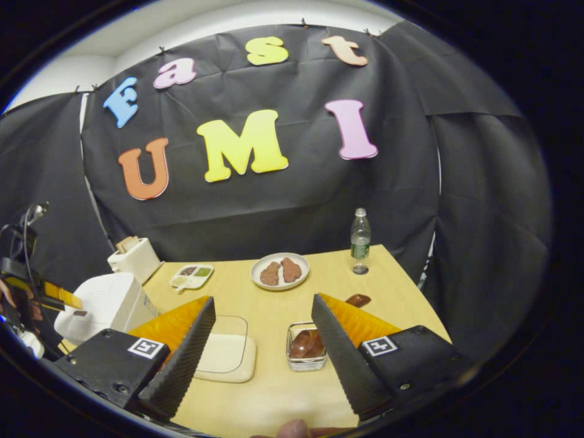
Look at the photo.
**Question:** From the camera, how far is pixel (364, 138)? In mm, please. No need to be exact.
**Answer:** ~713 millimetres

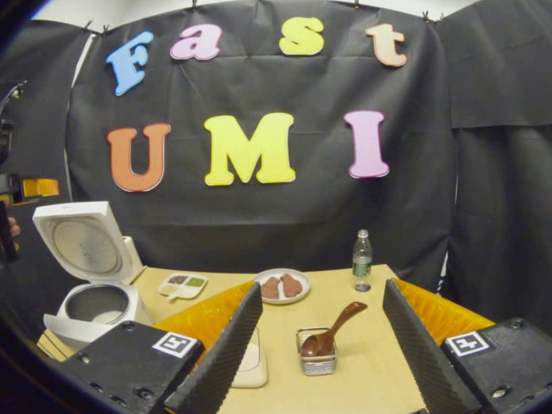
**Question:** From the camera, how far is pixel (417, 274)? In mm, please. No need to be exact.
**Answer:** ~982 millimetres

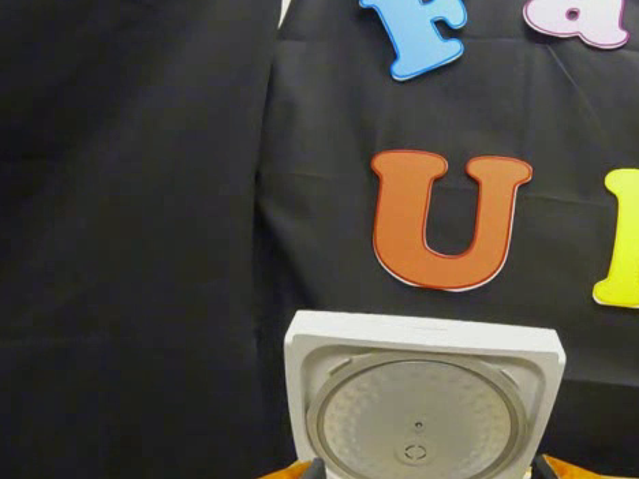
**Question:** From the camera, how far is pixel (178, 15)? In mm, please. No need to be exact.
**Answer:** ~760 millimetres

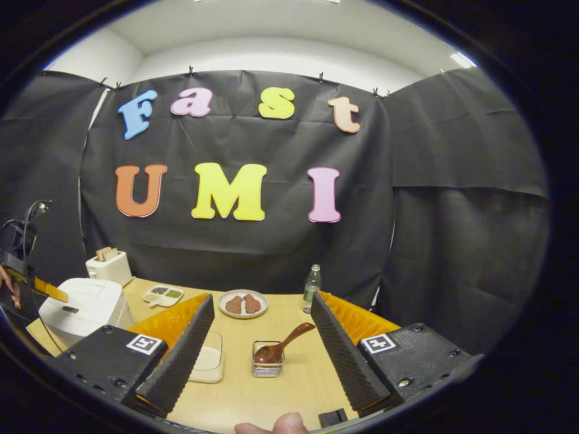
**Question:** From the camera, how far is pixel (258, 168)? In mm, please. No need to be exact.
**Answer:** ~912 millimetres

